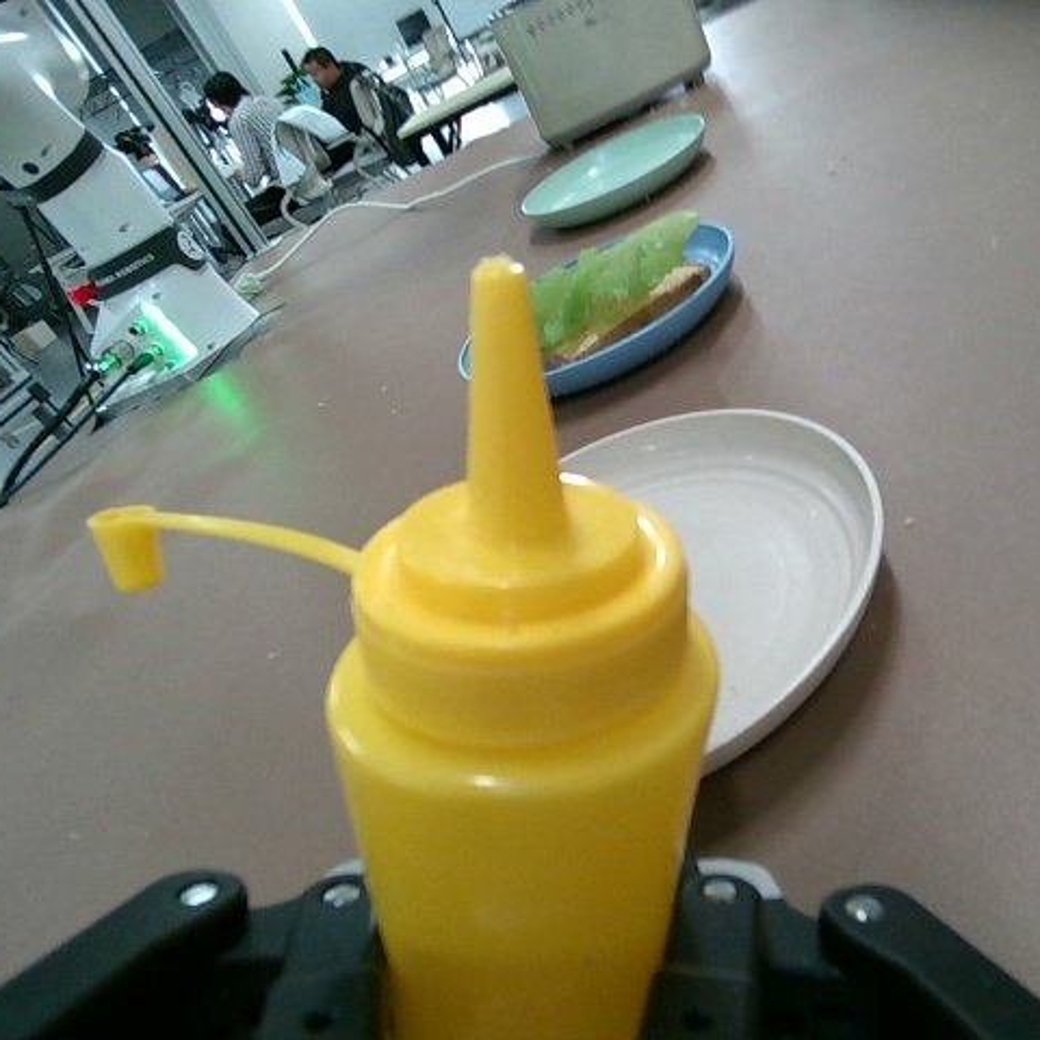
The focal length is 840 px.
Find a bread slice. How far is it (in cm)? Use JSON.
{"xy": [681, 282], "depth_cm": 51.9}
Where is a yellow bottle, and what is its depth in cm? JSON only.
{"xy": [523, 694], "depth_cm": 8.4}
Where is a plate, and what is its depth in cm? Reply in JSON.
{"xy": [772, 503], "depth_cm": 33.1}
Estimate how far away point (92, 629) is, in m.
0.540
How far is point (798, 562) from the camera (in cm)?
30.1
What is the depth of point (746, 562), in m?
0.315
